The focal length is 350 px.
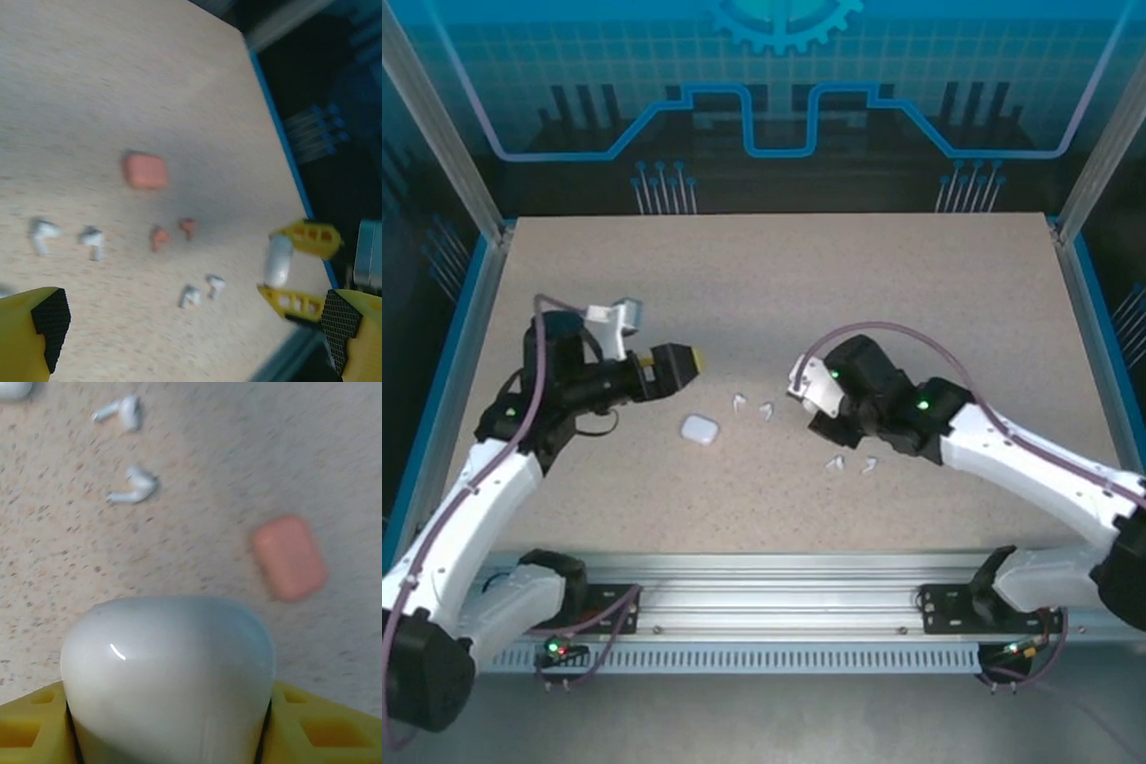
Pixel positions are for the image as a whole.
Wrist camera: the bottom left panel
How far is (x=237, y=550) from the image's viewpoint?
256mm

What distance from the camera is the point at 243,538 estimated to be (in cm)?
25.8

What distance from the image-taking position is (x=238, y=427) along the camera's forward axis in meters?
0.267

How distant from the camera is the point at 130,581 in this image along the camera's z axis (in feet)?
0.741

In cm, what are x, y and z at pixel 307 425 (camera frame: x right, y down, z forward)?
(9.5, -12.0, 29.0)

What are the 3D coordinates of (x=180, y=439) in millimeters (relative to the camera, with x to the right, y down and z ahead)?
(-8, -96, 249)

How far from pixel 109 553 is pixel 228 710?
0.567 feet

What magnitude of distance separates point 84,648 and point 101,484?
183 millimetres

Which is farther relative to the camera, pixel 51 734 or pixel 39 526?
pixel 39 526

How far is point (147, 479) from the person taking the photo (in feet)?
0.736

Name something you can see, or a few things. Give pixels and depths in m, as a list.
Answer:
- white case (168, 685): 0.062 m

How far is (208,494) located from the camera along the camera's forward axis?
252mm

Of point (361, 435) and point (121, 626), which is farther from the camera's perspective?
point (361, 435)

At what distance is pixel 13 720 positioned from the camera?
68mm

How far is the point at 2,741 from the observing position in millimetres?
65

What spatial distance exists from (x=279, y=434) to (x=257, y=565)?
0.108m

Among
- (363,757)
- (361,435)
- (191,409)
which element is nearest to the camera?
(363,757)

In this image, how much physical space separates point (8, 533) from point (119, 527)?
68mm
